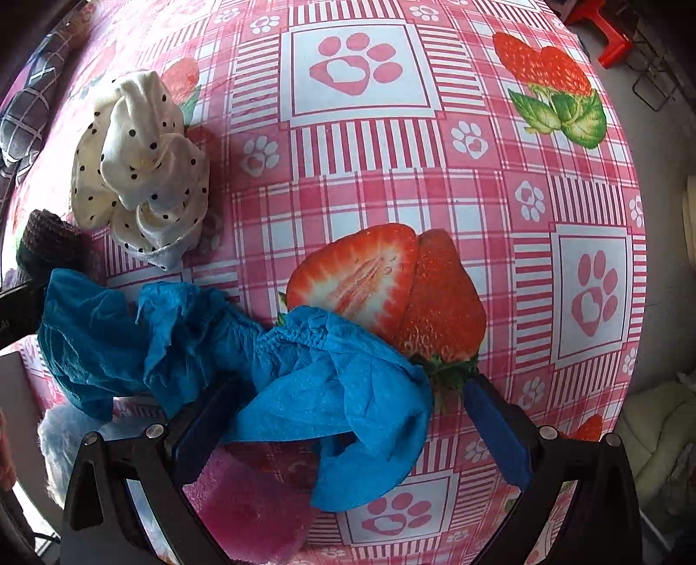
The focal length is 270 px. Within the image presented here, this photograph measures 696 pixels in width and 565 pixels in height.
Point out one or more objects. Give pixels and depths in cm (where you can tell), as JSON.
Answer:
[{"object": "crumpled blue cloth", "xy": [270, 360], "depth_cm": 9.9}, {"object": "white polka-dot satin scrunchie", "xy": [139, 170], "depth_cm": 5.8}, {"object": "red stool", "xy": [604, 31]}, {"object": "pink sponge", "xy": [247, 512]}]

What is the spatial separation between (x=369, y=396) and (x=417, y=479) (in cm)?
8.6

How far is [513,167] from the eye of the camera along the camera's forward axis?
97 millimetres

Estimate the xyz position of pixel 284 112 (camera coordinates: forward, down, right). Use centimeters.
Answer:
(9.6, -8.2, -2.9)

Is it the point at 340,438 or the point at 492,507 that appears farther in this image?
the point at 492,507

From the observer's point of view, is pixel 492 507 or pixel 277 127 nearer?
pixel 277 127

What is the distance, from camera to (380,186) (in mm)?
101

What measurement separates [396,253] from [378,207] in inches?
0.78

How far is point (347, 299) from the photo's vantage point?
106 mm

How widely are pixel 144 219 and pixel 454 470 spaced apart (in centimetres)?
19.3

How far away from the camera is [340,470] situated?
8.7 cm

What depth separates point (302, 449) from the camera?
0.115 m

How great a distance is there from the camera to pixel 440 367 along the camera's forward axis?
109mm

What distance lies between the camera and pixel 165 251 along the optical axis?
8.6 centimetres

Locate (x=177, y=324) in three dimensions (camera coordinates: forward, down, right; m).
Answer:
(0.089, 0.011, -0.068)

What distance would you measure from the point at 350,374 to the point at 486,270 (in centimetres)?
7.1

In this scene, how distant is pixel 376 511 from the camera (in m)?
0.122

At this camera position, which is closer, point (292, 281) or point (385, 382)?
point (385, 382)
